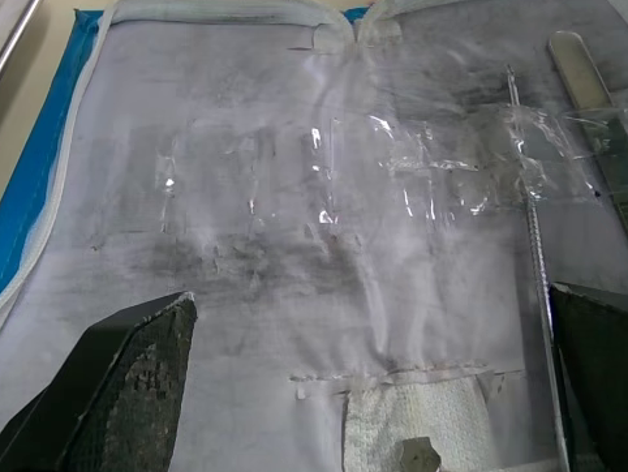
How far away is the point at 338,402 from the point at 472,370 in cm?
2.5

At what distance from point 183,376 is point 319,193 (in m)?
0.052

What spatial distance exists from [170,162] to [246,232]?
35 millimetres

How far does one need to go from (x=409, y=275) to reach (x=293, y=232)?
2.8cm

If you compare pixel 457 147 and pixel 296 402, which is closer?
pixel 296 402

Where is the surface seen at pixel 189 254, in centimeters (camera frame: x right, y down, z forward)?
(-2.8, 0.4, 11.8)

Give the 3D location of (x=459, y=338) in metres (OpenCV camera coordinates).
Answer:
(0.027, 0.019, 0.096)

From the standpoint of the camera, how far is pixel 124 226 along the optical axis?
12.4 centimetres

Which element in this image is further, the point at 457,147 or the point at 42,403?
the point at 457,147

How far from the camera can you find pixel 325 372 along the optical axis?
0.096 m

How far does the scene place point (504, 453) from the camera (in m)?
0.083

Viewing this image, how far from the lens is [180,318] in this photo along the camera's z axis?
0.090 meters

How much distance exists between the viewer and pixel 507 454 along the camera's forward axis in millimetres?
83

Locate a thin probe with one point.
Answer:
[537, 266]

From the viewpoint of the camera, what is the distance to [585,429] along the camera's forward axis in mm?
83

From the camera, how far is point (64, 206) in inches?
4.98

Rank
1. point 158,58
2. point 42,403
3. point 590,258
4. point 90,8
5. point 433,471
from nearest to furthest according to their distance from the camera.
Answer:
1. point 42,403
2. point 433,471
3. point 590,258
4. point 158,58
5. point 90,8

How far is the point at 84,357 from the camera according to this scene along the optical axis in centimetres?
6.7
